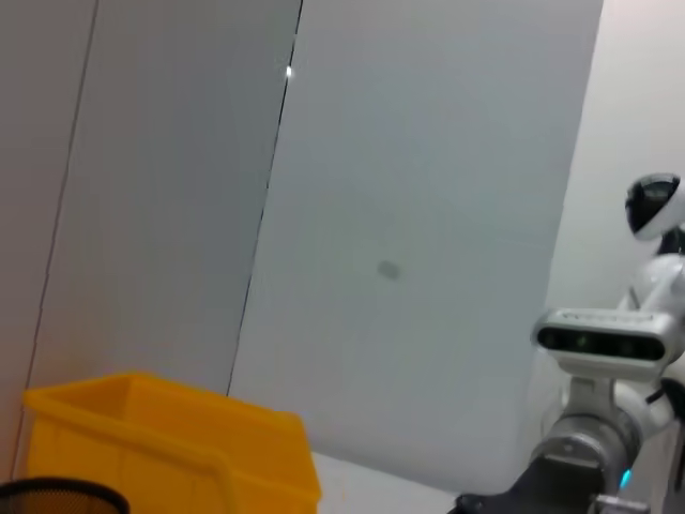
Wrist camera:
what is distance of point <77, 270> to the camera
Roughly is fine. Around 587 mm.
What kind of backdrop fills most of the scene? Plain grey-white wall panels
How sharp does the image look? Soft and slightly blurry
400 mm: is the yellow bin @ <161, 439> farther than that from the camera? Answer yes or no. Yes
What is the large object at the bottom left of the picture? It is a yellow plastic bin.
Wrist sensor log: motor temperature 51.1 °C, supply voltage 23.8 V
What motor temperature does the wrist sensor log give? The motor temperature is 51.1 °C.
